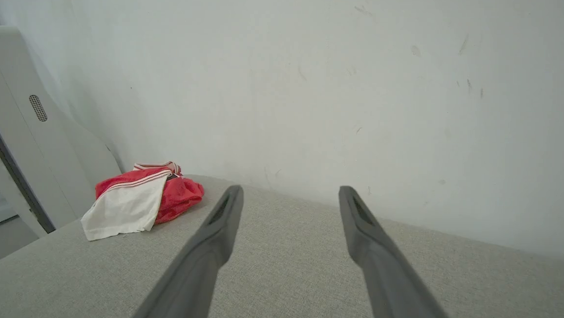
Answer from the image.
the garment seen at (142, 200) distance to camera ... 0.41 m.
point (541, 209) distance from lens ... 0.34 m.
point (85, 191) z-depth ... 0.94 m.
